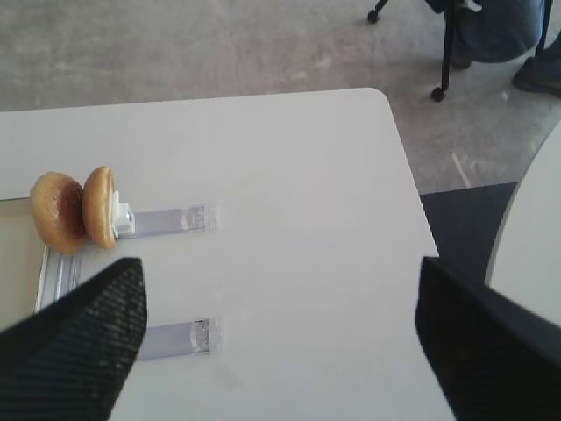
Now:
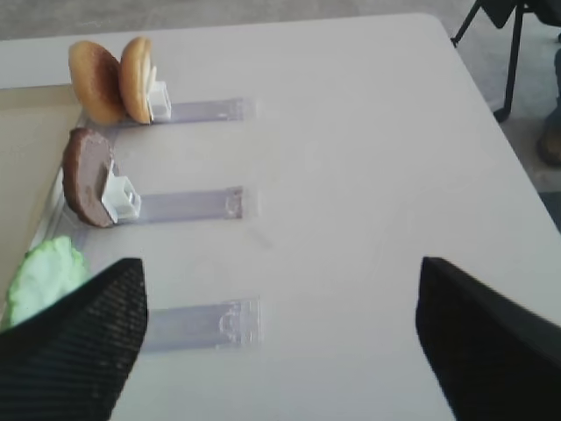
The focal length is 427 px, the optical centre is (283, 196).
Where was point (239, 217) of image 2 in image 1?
[206, 353]
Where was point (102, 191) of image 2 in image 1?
hidden
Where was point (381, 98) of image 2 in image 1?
[334, 205]
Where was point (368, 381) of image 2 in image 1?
out of view
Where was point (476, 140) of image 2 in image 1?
[414, 259]
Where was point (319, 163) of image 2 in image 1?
[277, 286]
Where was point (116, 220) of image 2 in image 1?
hidden
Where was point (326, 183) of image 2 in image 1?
[283, 311]
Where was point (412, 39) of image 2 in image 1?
[363, 127]
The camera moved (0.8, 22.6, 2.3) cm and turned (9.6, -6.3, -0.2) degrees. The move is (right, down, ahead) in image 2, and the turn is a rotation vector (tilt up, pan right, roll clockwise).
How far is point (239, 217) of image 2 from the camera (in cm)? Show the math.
In image 1: (206, 353)
Lens distortion: small
With the camera's turn undone = (206, 353) rotated by (-9.6, 6.3, 0.2) degrees = (249, 437)
Shift in y = 437 - 217 = 220 px
Pixels from centre = 437 - 196 = 241 px
Depth = (focal length * move down - pixels from centre * move ahead) / shift = (427 * 22.6 - 241 * 2.3) / 220 = (9650.2 - 554.3) / 220 = 9095.9 / 220 = 41.3 cm
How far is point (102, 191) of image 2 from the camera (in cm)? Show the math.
In image 1: hidden, so can't triangulate
Depth by eye ≈ 38.2 cm
